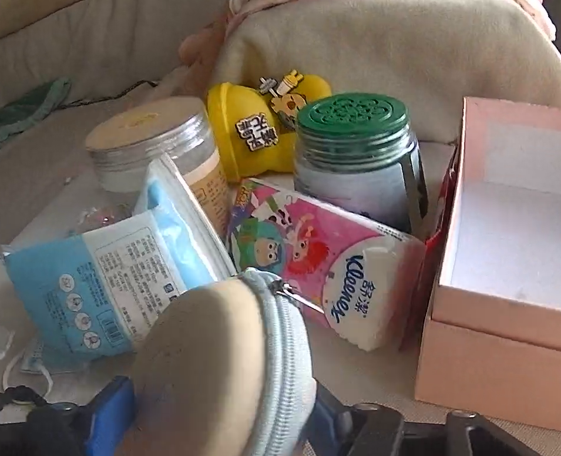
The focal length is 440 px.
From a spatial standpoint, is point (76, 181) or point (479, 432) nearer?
point (479, 432)

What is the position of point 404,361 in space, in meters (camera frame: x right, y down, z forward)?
(0.061, 0.061, 0.198)

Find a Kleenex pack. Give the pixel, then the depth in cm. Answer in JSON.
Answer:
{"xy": [331, 273], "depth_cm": 20.5}

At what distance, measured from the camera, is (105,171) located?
22.3 centimetres

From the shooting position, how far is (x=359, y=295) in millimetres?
195

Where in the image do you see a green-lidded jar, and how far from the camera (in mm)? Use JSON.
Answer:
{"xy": [355, 151], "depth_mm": 223}

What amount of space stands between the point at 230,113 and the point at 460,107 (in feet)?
0.612

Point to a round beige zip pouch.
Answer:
(208, 396)

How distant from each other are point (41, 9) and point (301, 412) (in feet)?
3.980

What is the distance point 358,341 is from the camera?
195 mm

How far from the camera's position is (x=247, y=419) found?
93 mm

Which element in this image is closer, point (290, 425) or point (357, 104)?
point (290, 425)

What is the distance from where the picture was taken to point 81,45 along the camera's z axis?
3.174 ft

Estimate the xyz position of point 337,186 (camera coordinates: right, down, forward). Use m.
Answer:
(0.030, -0.022, 0.232)

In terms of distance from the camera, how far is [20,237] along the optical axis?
1.219ft

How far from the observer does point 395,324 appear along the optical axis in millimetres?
192

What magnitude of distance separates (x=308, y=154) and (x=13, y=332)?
22.7cm

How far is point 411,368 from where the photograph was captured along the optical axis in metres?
0.193

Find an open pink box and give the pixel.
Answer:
(560, 309)

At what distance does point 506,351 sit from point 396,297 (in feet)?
0.192

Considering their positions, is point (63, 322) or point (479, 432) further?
point (63, 322)

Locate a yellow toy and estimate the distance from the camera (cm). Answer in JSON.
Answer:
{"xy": [261, 121], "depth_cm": 31.8}
